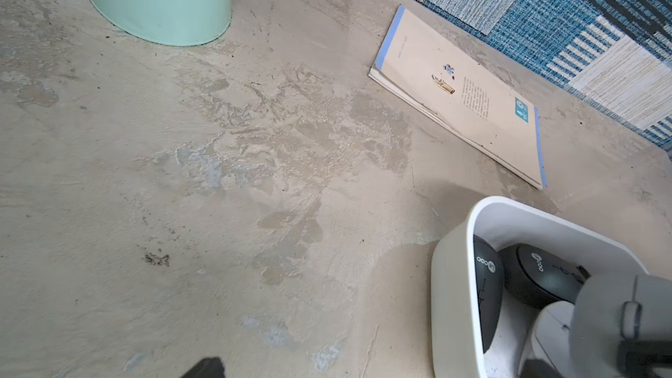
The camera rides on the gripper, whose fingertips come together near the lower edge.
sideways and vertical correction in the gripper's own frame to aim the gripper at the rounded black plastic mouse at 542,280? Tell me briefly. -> Move the gripper 143 mm right and 91 mm down.
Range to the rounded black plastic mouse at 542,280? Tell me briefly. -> Roughly 266 mm.
